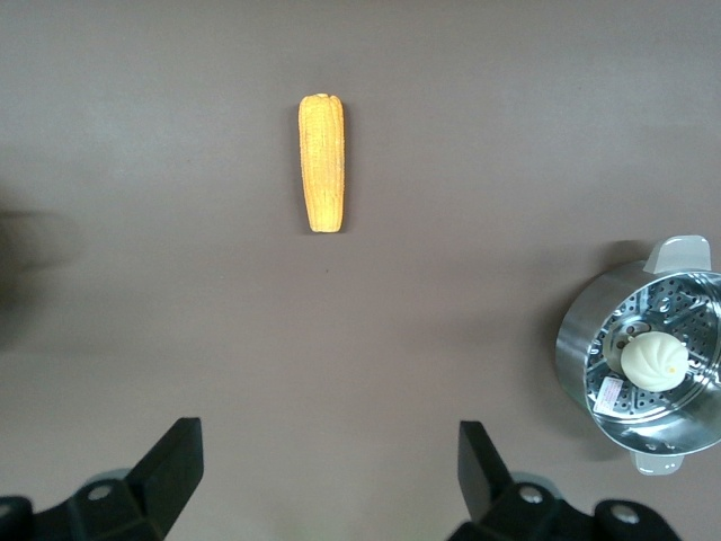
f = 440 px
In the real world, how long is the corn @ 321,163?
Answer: End to end, the corn @ 321,163 spans about 15.3cm.
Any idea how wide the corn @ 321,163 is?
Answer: The width of the corn @ 321,163 is 4.9cm.
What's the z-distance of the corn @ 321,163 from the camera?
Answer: The camera sees the corn @ 321,163 at a depth of 48.6cm.
